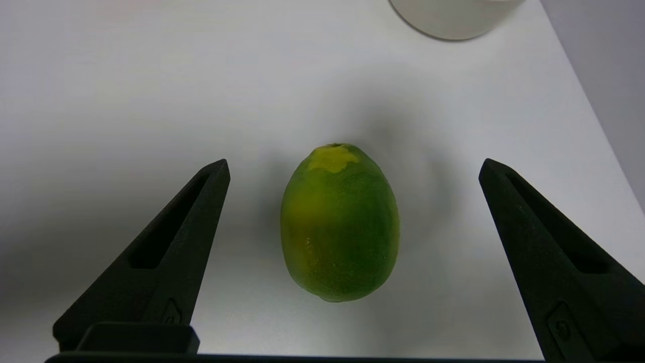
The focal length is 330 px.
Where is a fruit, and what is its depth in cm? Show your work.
Position in the image: (339, 213)
Endpoints: (339, 143), (339, 301)
Span in the image = 301 - 143 = 158 px
Real span ≈ 8.3 cm
Distance from the camera = focal length · real span / span in the image = 330 · 8.3 / 158 = 17.3 cm
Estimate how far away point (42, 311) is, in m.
0.18
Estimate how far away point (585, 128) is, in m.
0.29
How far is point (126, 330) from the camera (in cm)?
6.1
